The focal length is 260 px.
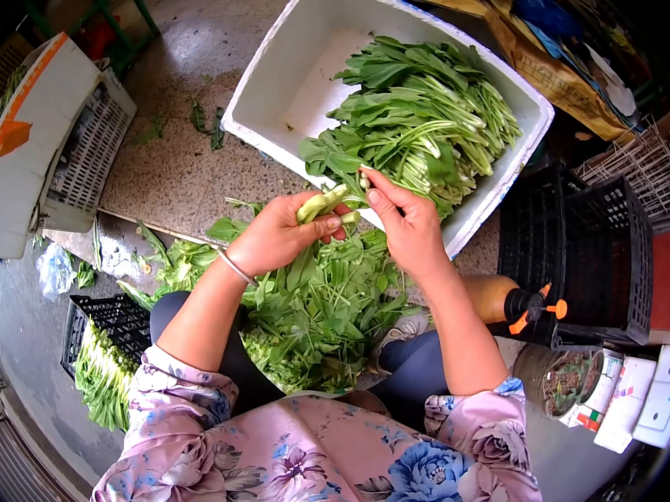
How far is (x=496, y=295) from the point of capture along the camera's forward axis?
0.462 m

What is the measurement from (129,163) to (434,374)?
1.005 meters

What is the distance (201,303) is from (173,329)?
52mm

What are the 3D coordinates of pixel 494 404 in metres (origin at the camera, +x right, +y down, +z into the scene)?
(0.188, 0.172, 0.215)

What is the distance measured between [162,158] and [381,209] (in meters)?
0.745

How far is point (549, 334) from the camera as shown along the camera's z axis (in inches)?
16.39

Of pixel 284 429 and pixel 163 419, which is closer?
pixel 163 419

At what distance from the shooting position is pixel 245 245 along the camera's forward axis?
239 millimetres

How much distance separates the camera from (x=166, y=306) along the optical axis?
301mm

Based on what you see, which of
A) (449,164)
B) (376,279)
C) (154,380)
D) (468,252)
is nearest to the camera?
(154,380)

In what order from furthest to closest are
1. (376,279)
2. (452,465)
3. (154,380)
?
(376,279)
(154,380)
(452,465)

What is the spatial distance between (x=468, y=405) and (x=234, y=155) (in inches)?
30.03

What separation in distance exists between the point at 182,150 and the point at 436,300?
786 mm

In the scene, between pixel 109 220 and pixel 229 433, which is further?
pixel 109 220

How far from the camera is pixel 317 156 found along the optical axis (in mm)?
451

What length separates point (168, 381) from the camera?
8.24 inches

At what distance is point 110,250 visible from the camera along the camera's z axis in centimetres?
72.0

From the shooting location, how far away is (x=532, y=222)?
573 millimetres

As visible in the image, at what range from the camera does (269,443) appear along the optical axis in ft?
0.692

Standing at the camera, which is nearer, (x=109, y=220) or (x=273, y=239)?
(x=273, y=239)

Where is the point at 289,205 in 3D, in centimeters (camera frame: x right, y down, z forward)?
(-4.4, -4.4, 24.8)

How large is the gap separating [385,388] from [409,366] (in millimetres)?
63

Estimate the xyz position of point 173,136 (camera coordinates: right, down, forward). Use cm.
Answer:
(-51.3, -37.9, 65.1)
